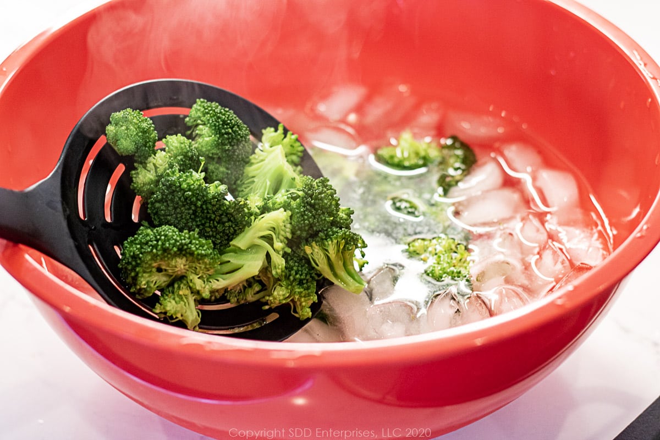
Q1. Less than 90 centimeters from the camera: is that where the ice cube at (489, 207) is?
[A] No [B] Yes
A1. [B]

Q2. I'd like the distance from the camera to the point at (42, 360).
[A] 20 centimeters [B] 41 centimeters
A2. [B]

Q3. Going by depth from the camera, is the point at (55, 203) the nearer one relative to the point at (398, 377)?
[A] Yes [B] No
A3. [B]

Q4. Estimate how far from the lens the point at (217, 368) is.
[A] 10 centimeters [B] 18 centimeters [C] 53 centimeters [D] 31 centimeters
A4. [D]

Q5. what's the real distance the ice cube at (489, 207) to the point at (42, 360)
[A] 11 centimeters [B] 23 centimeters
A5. [B]

